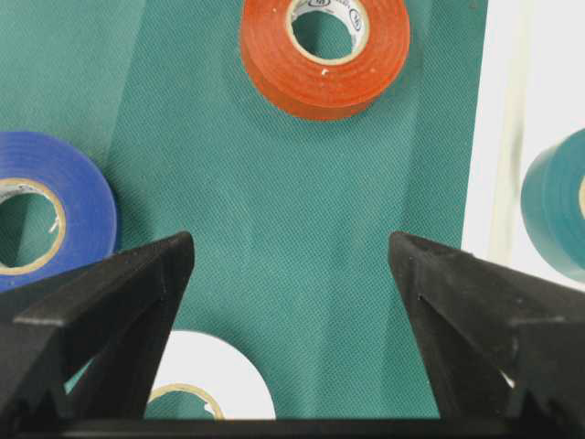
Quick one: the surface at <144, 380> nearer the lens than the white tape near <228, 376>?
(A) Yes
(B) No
A
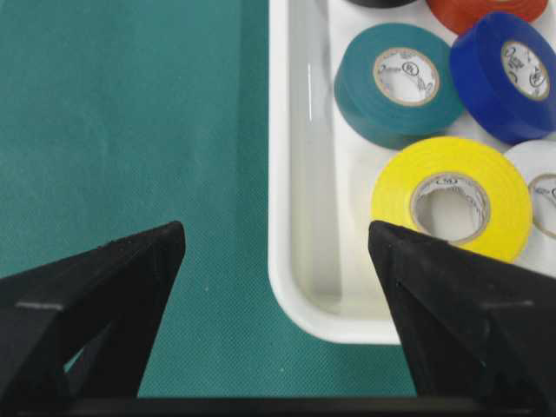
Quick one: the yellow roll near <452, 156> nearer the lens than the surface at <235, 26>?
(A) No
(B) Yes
B
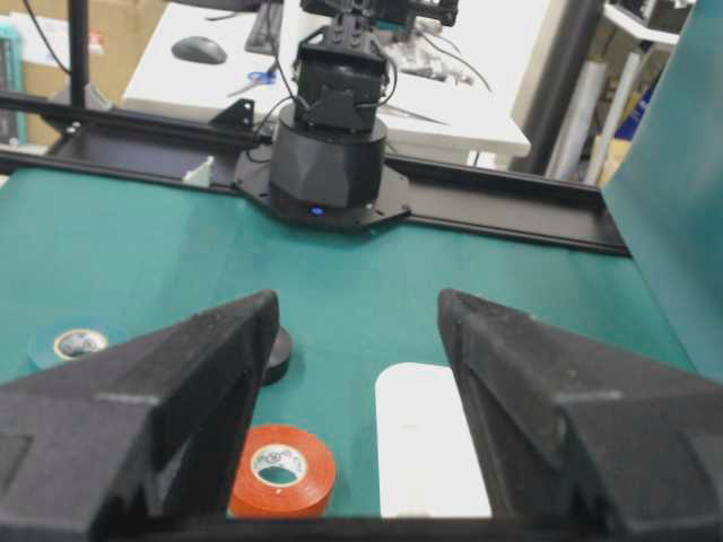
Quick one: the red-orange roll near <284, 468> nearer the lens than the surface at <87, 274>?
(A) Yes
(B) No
A
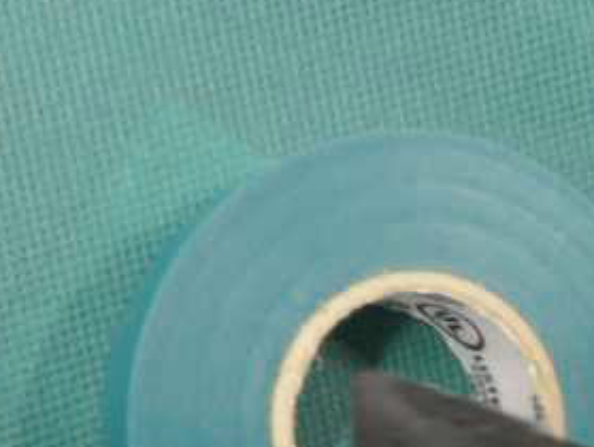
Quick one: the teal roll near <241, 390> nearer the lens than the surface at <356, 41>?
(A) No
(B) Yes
B
